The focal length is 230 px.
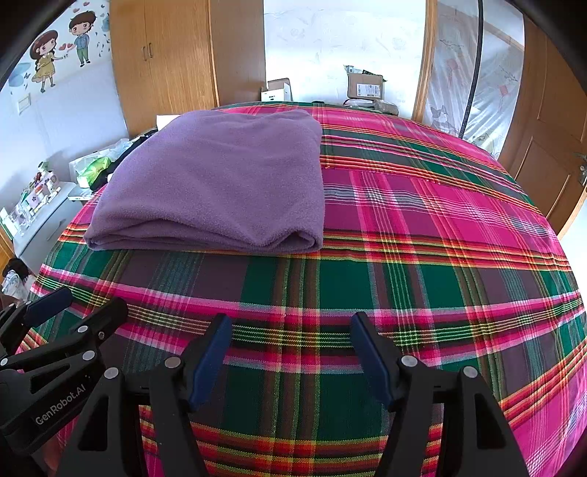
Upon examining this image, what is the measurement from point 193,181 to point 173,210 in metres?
0.032

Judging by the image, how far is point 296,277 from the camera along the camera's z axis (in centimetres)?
14.9

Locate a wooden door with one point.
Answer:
[550, 147]

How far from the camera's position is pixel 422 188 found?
216 millimetres

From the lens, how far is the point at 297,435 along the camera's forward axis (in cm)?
8.9

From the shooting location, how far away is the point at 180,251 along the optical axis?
16.3 centimetres

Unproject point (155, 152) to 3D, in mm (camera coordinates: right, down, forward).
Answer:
(-127, -97, 165)

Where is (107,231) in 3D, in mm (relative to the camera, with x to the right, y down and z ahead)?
(-152, -21, 139)

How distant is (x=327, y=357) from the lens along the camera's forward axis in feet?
0.381

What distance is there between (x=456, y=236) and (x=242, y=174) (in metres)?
0.199

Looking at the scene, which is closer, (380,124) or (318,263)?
(318,263)

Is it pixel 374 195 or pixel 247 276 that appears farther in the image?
pixel 374 195

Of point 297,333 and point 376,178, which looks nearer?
point 297,333

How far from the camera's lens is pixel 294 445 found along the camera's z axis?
0.085 meters

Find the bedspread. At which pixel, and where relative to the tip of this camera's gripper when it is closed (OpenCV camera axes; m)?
(422,279), offset (0.095, -0.020, 0.017)

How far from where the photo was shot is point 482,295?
13.4 centimetres

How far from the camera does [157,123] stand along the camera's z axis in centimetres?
51.2

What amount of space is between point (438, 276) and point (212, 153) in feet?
0.692

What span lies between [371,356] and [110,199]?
21.8 cm
